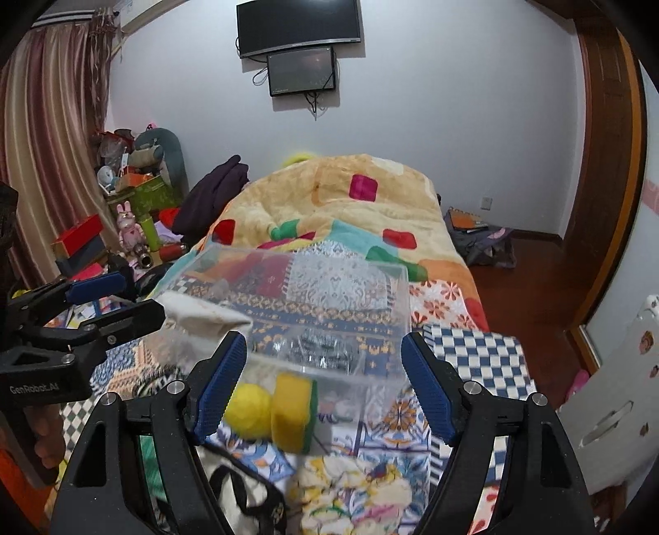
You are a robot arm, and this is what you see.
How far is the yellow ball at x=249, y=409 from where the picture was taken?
Roughly 16.7 centimetres

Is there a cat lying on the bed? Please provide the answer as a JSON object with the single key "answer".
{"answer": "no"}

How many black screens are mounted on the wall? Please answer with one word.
Two

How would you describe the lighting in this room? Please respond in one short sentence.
The room is evenly lit, without harsh shadows.

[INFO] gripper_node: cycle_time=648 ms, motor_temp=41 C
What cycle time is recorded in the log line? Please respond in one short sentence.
The recorded cycle time is 648 ms.

